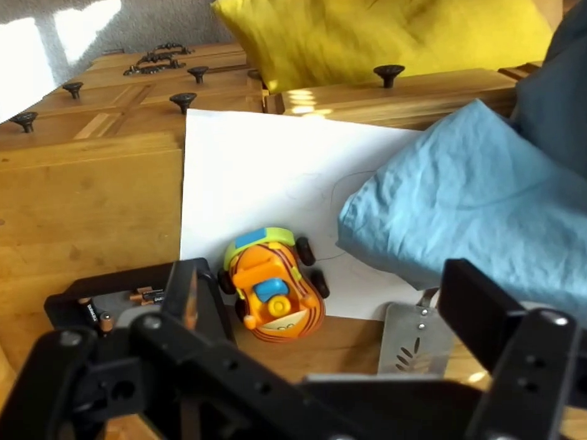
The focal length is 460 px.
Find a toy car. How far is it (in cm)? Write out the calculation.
Pixel: (281, 297)
Endpoints: (250, 232), (296, 337)
Size in pixels = sqrt((296 - 250)^2 + (337 - 232)^2) = 115 px
True size: about 10.8 cm
Depth = focal length * true size / size in pixels = 460 * 10.8 / 115 = 43.2 cm
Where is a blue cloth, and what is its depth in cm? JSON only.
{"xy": [472, 199], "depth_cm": 32.6}
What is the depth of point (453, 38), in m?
0.558
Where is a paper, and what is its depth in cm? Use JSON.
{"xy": [275, 171], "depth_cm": 41.8}
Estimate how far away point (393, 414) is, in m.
0.087
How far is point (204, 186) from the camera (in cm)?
42.9
